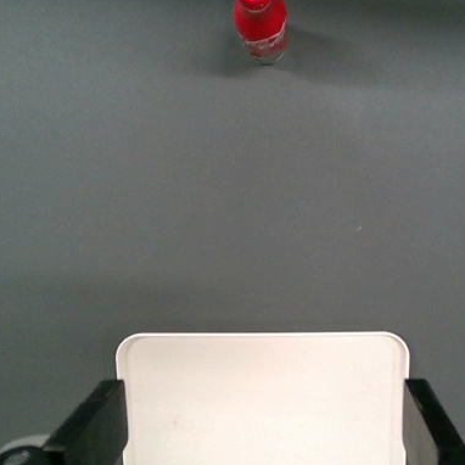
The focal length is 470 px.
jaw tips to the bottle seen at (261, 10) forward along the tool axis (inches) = 11
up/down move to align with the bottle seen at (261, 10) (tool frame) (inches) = up by 8
